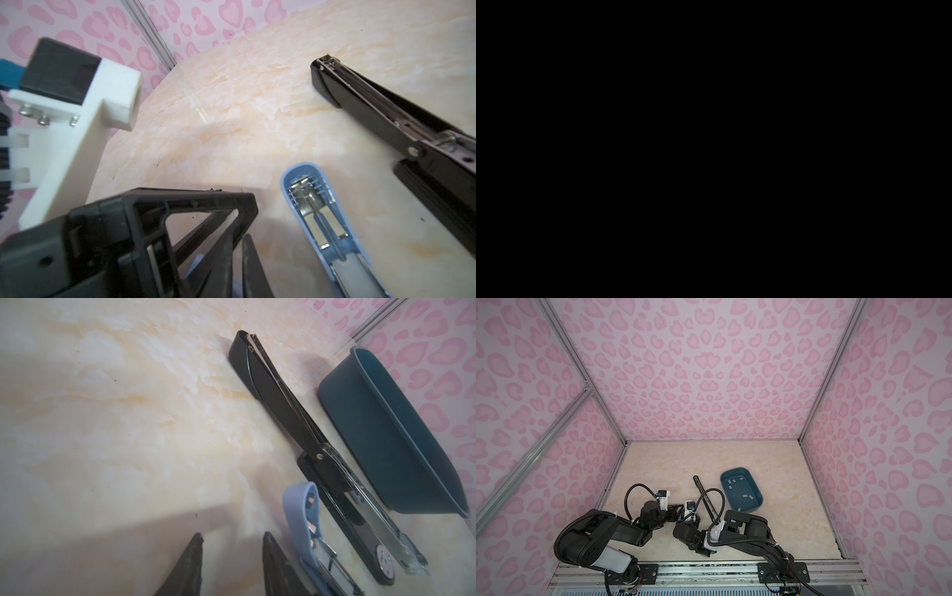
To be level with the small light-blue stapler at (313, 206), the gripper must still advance 1.5 cm.
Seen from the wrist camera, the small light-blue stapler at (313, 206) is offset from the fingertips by 4.9 cm right.
